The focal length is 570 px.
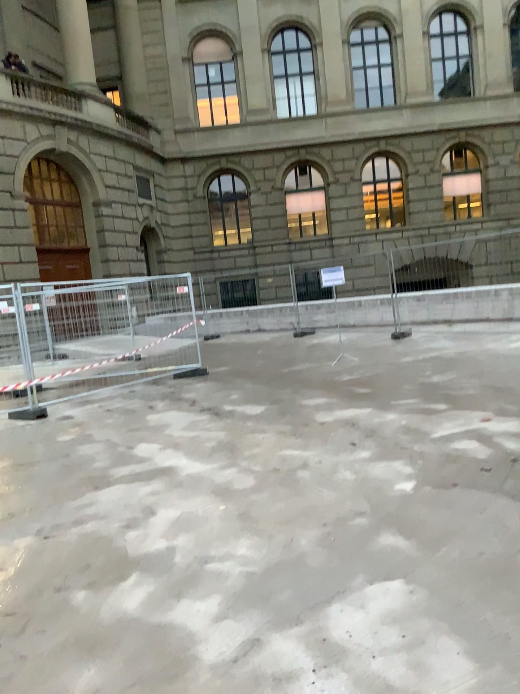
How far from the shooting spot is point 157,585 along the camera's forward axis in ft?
9.64

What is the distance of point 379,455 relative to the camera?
467 cm

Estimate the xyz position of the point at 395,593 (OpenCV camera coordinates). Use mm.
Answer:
(620, 1152, 2607)

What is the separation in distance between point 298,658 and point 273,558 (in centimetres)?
89

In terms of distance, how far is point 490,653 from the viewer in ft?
7.01

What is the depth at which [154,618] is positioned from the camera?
104 inches

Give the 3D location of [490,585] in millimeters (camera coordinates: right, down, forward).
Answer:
(1043, 1108, 2590)

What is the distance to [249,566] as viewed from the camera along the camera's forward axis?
3035mm

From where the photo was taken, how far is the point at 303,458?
4875 mm

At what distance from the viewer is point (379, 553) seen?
3.02m

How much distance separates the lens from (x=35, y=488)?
4.90m

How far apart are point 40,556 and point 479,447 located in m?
3.28

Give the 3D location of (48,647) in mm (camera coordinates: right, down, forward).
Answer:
(-908, 1332, 2484)

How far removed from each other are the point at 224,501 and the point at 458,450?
1.90 meters

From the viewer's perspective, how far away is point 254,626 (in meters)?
2.47
